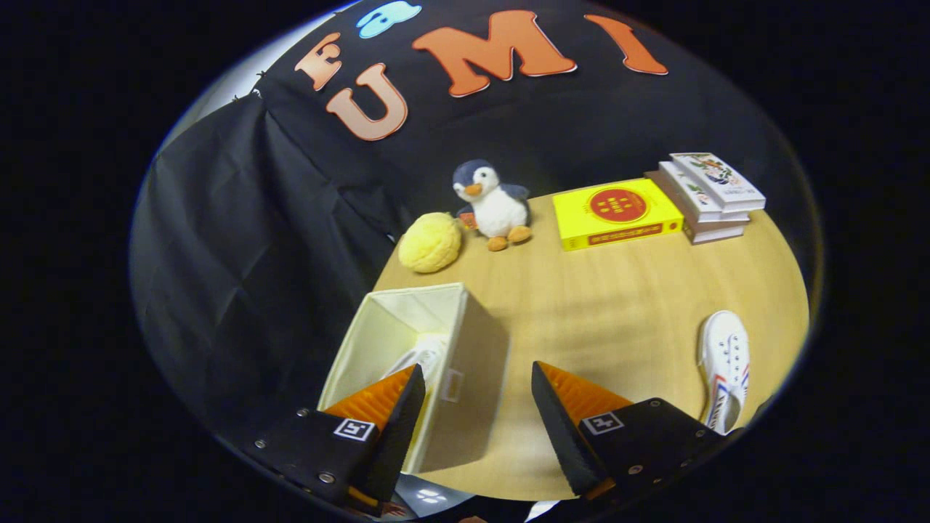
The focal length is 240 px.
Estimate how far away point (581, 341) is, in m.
0.316
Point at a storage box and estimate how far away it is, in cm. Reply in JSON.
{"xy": [434, 317], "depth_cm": 35.9}
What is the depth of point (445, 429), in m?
0.183
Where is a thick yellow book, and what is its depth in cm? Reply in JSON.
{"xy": [621, 211], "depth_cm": 40.3}
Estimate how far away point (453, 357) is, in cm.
22.2
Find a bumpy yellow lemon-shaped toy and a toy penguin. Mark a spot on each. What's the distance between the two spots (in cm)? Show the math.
Bumpy yellow lemon-shaped toy: pixel (431, 242), depth ≈ 53.0 cm
Toy penguin: pixel (495, 198), depth ≈ 48.3 cm
Offset across the image ≈ 17.5 cm
Depth offset = 53.0 − 48.3 = 4.7 cm
Total distance = √(offset across the image² + depth offset²) = √(17.5² + 4.7²) = 18.1 cm
